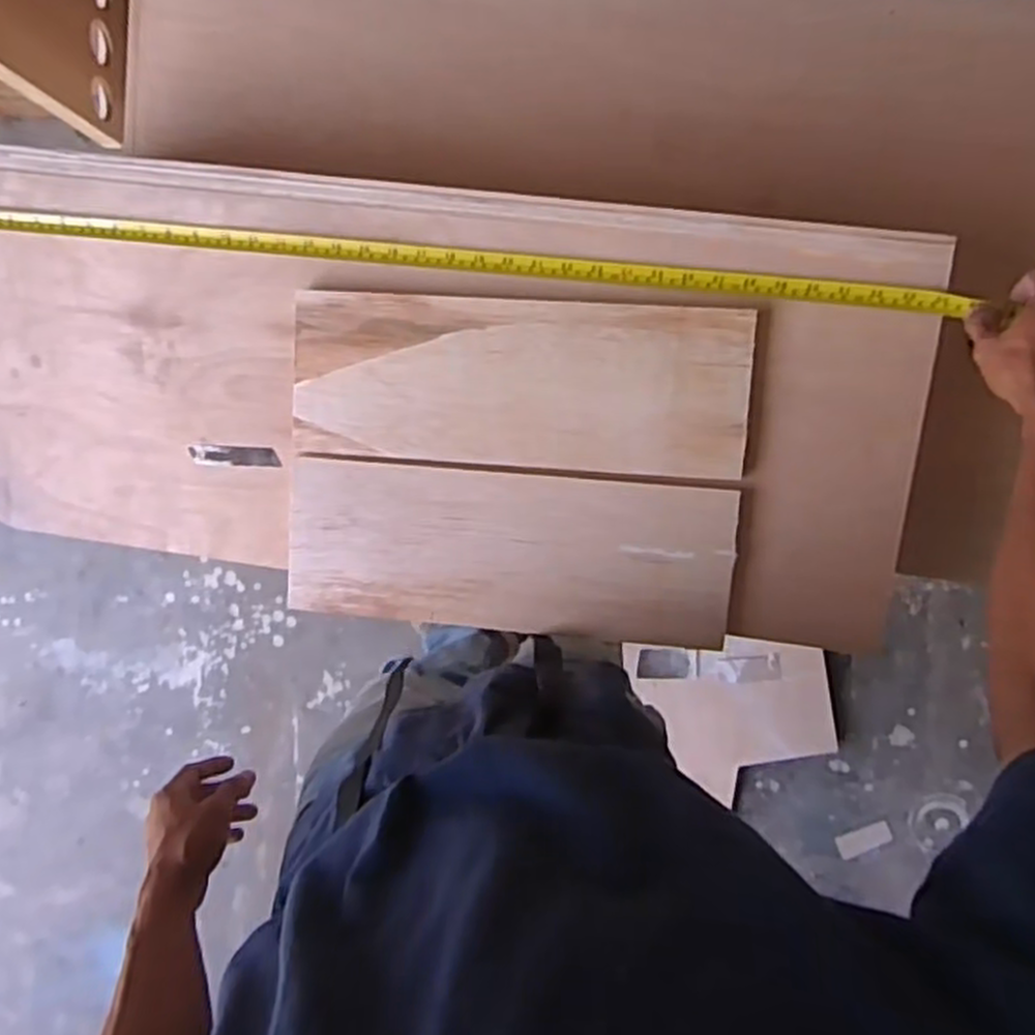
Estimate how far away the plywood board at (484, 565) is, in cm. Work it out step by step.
Endpoints: (290, 533), (733, 570)
True span ≈ 39.0 cm
Span in the image = √((733 − 290)² + (570 − 533)²) = 445 px
Focal length ≈ 820 px
Distance from the camera = focal length × true span / span in the image = 820 × 39.0 / 445 = 71.9 cm
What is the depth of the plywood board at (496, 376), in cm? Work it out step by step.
Endpoints: (295, 373), (751, 394)
True span ≈ 39.4 cm
Span in the image = √((751 − 295)² + (394 − 373)²) = 456 px
Distance from the camera = focal length × true span / span in the image = 820 × 39.4 / 456 = 70.9 cm
